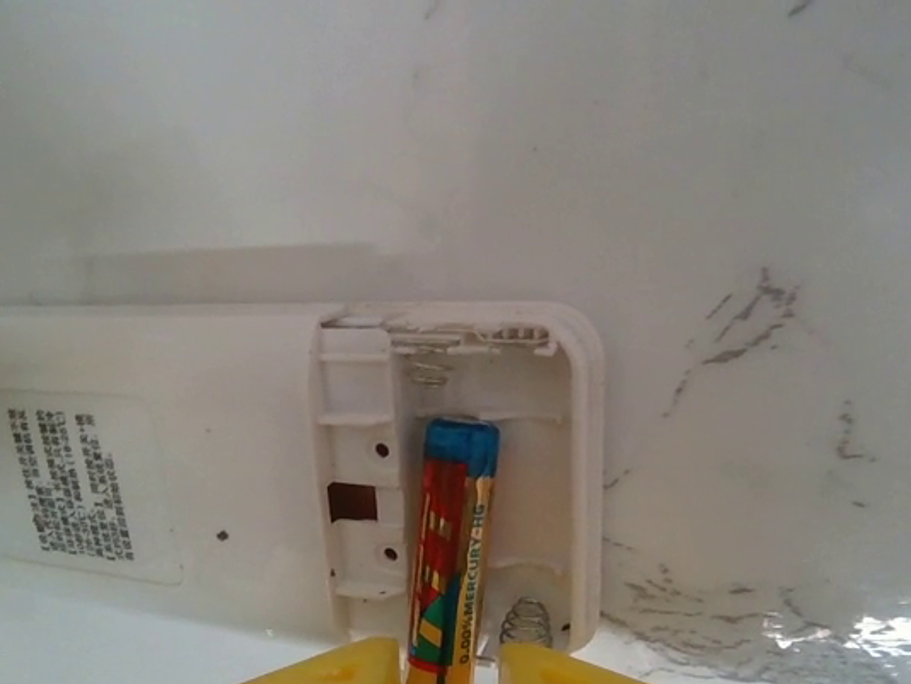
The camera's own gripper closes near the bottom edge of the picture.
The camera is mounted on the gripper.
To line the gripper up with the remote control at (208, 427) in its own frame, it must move 30 millimeters up.
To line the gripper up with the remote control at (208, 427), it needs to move 35 millimeters left.
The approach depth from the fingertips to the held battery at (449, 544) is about 7 millimeters.
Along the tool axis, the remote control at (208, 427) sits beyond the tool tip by 16 millimeters.
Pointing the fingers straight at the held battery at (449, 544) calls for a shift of 0 millimeters left and 16 millimeters up.
